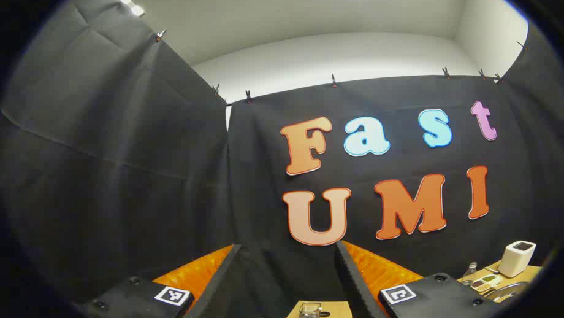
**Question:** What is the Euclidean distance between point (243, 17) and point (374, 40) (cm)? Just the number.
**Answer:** 145.6

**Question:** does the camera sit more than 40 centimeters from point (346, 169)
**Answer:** Yes.

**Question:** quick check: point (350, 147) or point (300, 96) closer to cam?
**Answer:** point (350, 147)

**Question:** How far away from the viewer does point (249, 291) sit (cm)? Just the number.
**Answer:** 77.3

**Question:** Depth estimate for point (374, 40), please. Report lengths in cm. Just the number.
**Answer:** 159.7

